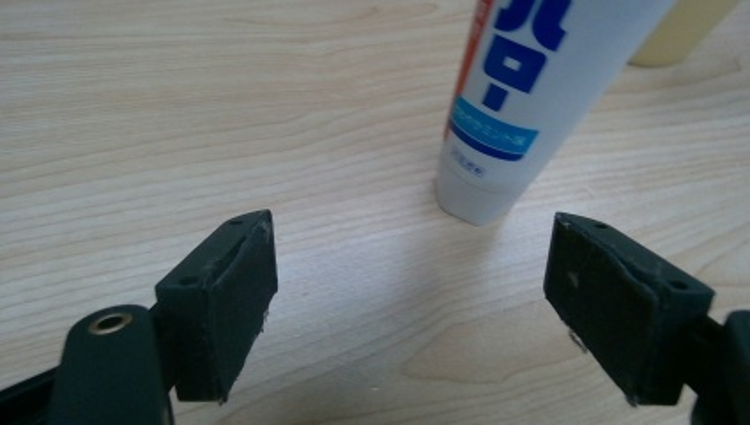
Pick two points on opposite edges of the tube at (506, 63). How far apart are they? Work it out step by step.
True size ≈ 4.2 cm
Endpoints: (468, 32), (578, 121)
Apparent size = √((578 - 468)² + (121 - 32)²) = 141 px
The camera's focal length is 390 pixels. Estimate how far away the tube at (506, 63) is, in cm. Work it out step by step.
Depth = focal length · true size / apparent size = 390 · 4.2 / 141 = 11.6 cm
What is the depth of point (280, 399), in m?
0.123
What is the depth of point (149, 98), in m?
0.193
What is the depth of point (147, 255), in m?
0.146
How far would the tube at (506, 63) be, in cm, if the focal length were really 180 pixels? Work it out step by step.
Depth = focal length · true size / apparent size = 180 · 4.2 / 141 = 5.4 cm
